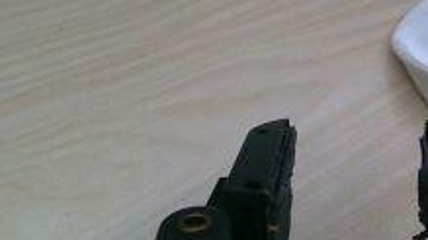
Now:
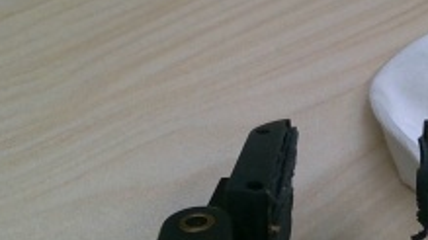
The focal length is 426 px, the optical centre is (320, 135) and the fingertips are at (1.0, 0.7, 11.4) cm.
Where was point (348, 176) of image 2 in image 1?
[376, 103]
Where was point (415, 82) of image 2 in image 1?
[426, 34]
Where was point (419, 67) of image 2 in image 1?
[426, 22]
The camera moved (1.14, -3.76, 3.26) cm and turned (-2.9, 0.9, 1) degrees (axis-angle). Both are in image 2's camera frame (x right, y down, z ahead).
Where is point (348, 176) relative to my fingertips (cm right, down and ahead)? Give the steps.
Match in image 1: (376, 103)
Lens distortion: small
Corrected for the turn = (376, 103) rotated by (2.9, -0.9, -1) degrees = (369, 80)
Parallax in y = 80 − 176 = -96 px
Pixels from centre = 80 − 135 = -55 px
Depth = (focal length × move down − pixels from centre × move ahead) / parallax = (426 × (-3.76) − (-55) × 3.26) / (-96) = (-1601.76 − (-179.3)) / (-96) = -1422.46 / (-96) = 14.8 cm
Right of the camera = (x − centre x) × depth / focal length = (348 − 320) × 14.8 / 426 = 1.0 cm
Down from the camera = (y − centre y) × depth / focal length = (176 − 135) × 14.8 / 426 = 1.4 cm
From the fingertips = (right, down, depth) − fingertips = (1.0, 1.4, 14.8) − (1.0, 0.7, 11.4) = (0.0, 0.7, 3.4) cm
Would the fingertips close on that exact spot? no
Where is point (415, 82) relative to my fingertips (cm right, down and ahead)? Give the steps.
Match in image 1: (426, 34)
Lens distortion: small
Corrected for the turn = (426, 34) rotated by (2.9, -0.9, -1) degrees = (418, 10)
Parallax in y = 10 − 82 = -72 px
Pixels from centre = 10 − 135 = -125 px
Depth = (focal length × move down − pixels from centre × move ahead) / parallax = (426 × (-3.76) − (-125) × 3.26) / (-72) = (-1601.76 − (-407.5)) / (-72) = -1194.26 / (-72) = 16.6 cm
Right of the camera = (x − centre x) × depth / focal length = (415 − 320) × 16.6 / 426 = 3.7 cm
Down from the camera = (y − centre y) × depth / focal length = (82 − 135) × 16.6 / 426 = -2.1 cm
From the fingertips = (right, down, depth) − fingertips = (3.7, -2.1, 16.6) − (1.0, 0.7, 11.4) = (2.7, -2.8, 5.2) cm
Would the fingertips close on that exact spot? no
